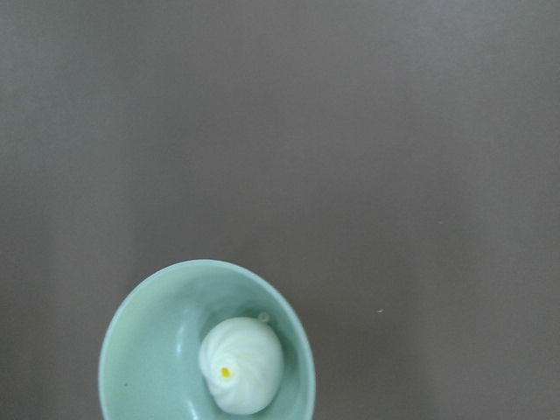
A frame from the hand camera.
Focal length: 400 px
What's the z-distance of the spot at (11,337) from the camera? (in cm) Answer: ~33.1 centimetres
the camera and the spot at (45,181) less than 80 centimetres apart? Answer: yes
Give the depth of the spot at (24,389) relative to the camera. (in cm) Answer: ~32.2 centimetres
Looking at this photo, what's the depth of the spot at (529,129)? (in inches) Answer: ~10.1 inches
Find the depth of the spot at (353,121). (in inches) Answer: ~11.3 inches
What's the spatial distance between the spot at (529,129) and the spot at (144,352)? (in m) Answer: ~0.290 metres
